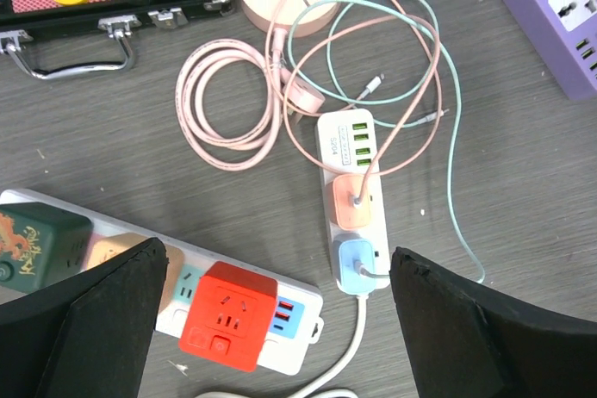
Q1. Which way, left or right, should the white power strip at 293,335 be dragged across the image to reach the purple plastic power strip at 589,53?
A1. right

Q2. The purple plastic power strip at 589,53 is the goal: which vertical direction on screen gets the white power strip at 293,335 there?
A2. up

